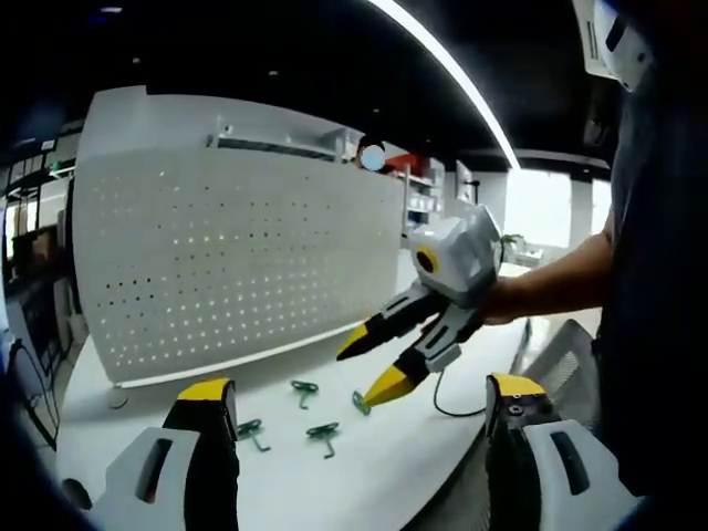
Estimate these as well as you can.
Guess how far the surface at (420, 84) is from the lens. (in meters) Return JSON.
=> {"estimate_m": 2.224}
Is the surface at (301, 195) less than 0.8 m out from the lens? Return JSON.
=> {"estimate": true}
